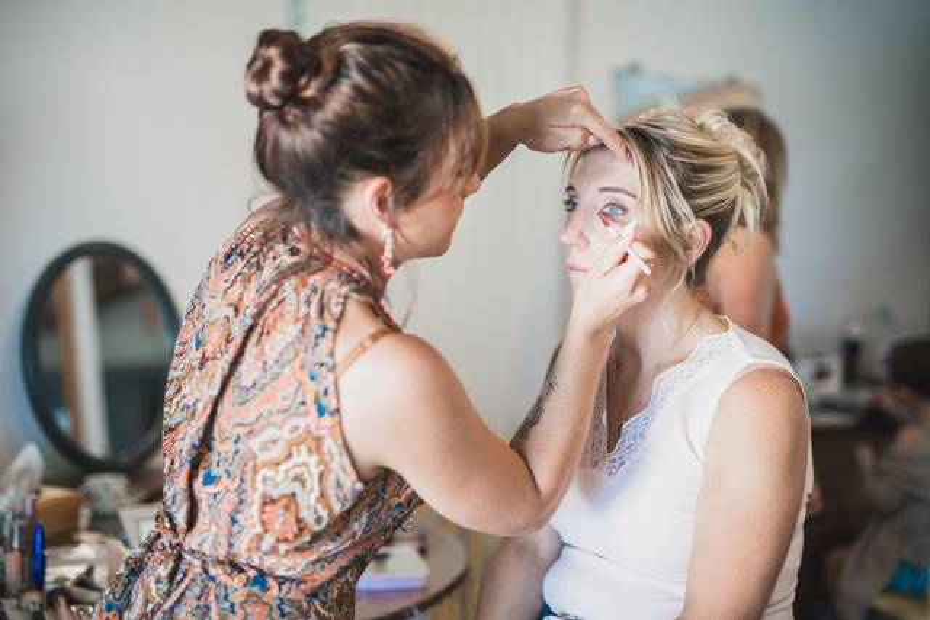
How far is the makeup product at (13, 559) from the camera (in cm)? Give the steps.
Edge pixels: (9, 513), (15, 595)
Physical span ≈ 12.7 cm
Span in the image = sqrt((15 - 9)^2 + (595 - 513)^2) = 82 px
Focal length ≈ 930 px
Depth = focal length * physical span / span in the image = 930 * 12.7 / 82 = 144.0 cm
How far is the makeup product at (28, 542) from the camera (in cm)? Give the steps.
Edge pixels: (28, 497), (26, 589)
Physical span ≈ 14.6 cm
Span in the image = sqrt((28 - 26)^2 + (589 - 497)^2) = 92 px
Depth = focal length * physical span / span in the image = 930 * 14.6 / 92 = 147.6 cm
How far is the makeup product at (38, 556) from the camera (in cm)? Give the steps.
Edge pixels: (38, 521), (38, 590)
Physical span ≈ 10.8 cm
Span in the image = 590 - 521 = 69 px
Depth = focal length * physical span / span in the image = 930 * 10.8 / 69 = 145.6 cm
